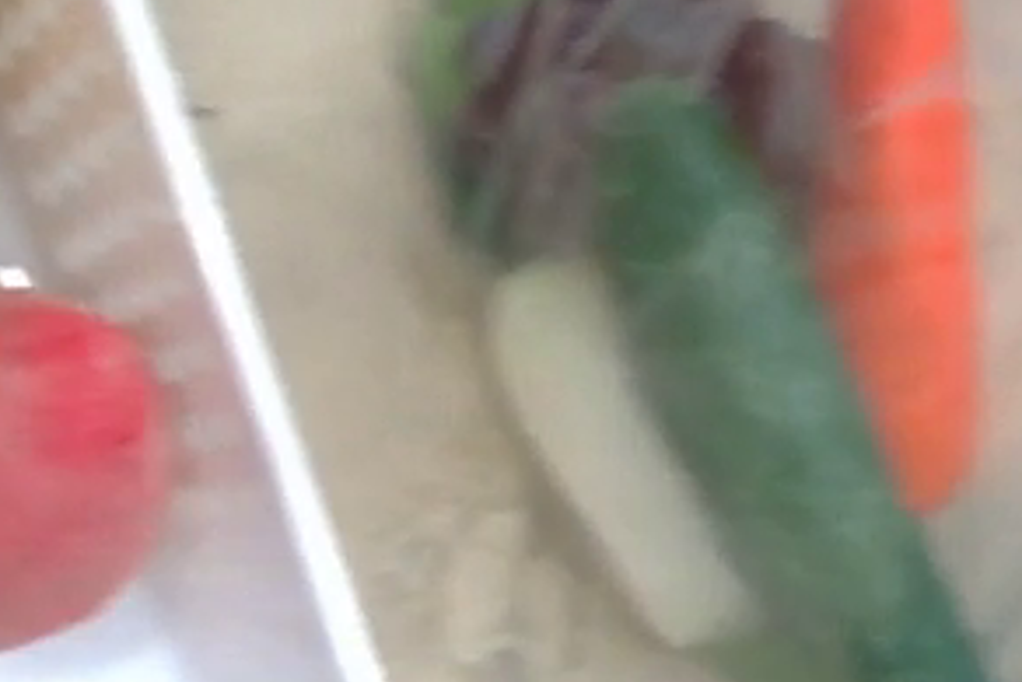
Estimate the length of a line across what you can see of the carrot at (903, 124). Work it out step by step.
Physical span ≈ 2.9 cm
Edge pixels: (834, 124), (971, 124)
Apparent span = 971 − 834 = 137 px
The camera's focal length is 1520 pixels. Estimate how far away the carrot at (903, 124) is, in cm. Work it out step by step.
Distance from the camera = focal length × physical span ÷ apparent span = 1520 × 2.9 ÷ 137 = 32.2 cm
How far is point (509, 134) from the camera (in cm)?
36.4
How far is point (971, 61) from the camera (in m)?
0.330
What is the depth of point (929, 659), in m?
0.327
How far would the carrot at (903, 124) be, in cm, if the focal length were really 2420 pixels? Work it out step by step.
Distance from the camera = focal length × physical span ÷ apparent span = 2420 × 2.9 ÷ 137 = 51.2 cm
